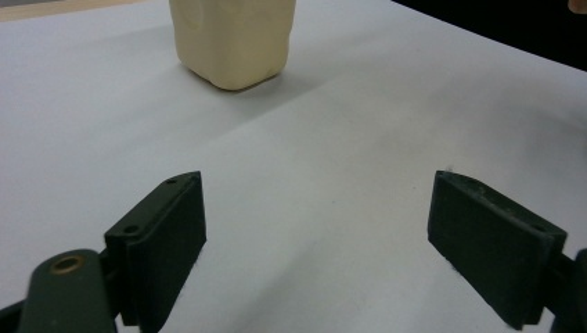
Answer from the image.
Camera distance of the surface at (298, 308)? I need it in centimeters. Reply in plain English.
The distance from the camera to the surface at (298, 308) is 14.3cm.

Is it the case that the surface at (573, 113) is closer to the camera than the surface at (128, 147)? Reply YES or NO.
NO

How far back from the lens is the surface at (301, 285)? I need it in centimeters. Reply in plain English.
The depth of the surface at (301, 285) is 15.2cm.

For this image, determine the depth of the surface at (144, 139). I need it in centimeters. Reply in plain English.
The range from the camera to the surface at (144, 139) is 20.7cm.

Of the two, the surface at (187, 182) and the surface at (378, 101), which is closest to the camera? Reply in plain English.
Of the surface at (187, 182) and the surface at (378, 101), the shallower in depth is the surface at (187, 182).

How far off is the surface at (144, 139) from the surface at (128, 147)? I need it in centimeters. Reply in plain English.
The segment joining the surface at (128, 147) and the surface at (144, 139) has a length of 1.2cm.

